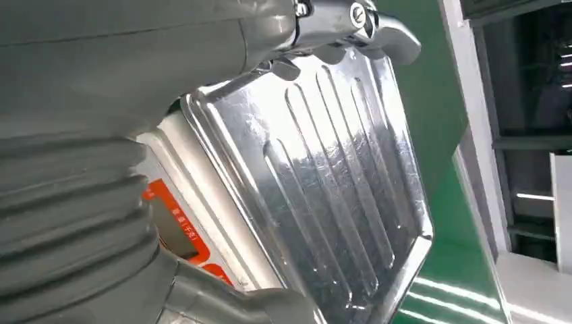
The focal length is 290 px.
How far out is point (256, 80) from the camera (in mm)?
210

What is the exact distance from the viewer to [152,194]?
0.178 m

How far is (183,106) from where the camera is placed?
169 mm

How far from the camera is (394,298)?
33.8 centimetres

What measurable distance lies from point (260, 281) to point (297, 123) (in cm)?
12.8

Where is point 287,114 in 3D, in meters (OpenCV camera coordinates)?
(-0.003, -0.039, 0.232)

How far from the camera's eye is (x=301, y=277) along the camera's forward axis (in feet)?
0.804

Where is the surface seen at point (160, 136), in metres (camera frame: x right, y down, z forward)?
(-0.078, -0.016, 0.172)

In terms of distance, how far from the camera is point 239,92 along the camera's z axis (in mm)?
199

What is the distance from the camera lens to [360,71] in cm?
29.5

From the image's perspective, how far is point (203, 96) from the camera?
6.94 inches

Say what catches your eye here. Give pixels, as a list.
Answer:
- tray (324,169)
